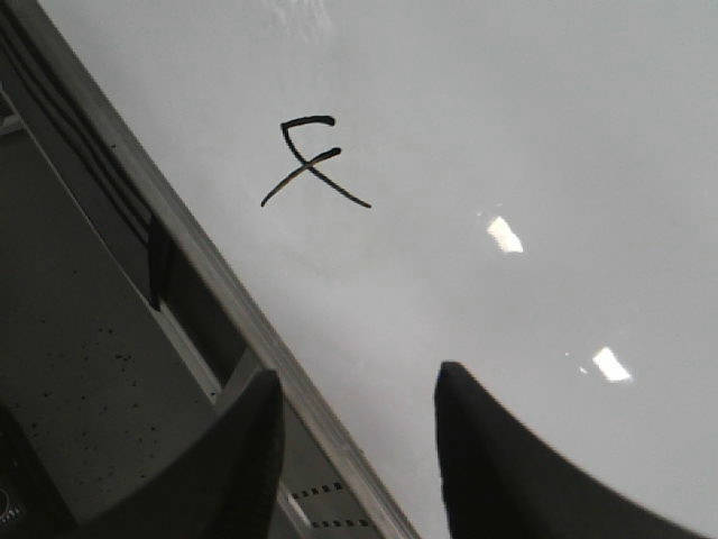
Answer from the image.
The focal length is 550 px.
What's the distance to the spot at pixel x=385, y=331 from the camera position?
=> The spot at pixel x=385, y=331 sits about 304 millimetres away.
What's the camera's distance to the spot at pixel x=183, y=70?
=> 338 millimetres, roughly.
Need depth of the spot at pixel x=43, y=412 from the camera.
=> The spot at pixel x=43, y=412 sits about 958 millimetres away.
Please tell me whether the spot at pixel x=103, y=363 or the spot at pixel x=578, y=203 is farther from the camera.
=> That would be the spot at pixel x=103, y=363.
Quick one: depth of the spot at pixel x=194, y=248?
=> Estimated at 340 millimetres.
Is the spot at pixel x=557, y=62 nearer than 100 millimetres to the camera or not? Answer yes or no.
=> no
